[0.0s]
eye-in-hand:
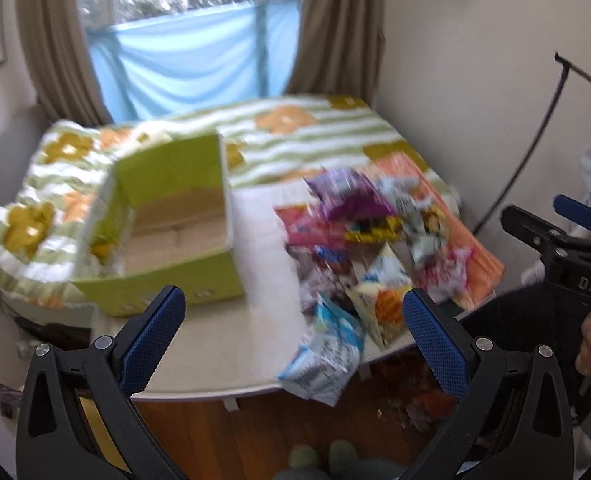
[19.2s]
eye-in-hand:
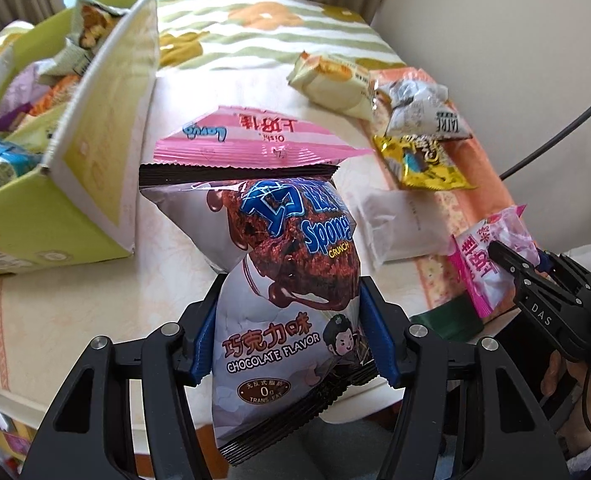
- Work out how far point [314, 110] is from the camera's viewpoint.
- 31.5 cm
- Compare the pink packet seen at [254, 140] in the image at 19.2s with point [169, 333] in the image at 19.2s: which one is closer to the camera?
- point [169, 333] in the image at 19.2s
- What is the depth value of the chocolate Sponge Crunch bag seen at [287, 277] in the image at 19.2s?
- 9.0 cm
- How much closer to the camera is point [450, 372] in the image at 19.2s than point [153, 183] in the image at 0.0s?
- 45.7 cm
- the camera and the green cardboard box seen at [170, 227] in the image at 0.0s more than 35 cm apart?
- yes
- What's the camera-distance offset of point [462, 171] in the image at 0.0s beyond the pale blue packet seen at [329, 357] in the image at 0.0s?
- 56.3 cm
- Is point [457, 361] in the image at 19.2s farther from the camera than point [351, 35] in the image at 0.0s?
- no
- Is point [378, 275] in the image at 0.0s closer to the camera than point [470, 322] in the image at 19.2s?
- no
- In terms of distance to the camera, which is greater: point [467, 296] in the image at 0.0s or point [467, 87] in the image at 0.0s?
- point [467, 87] in the image at 0.0s
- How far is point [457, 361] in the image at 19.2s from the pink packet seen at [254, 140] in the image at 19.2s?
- 12.8 cm
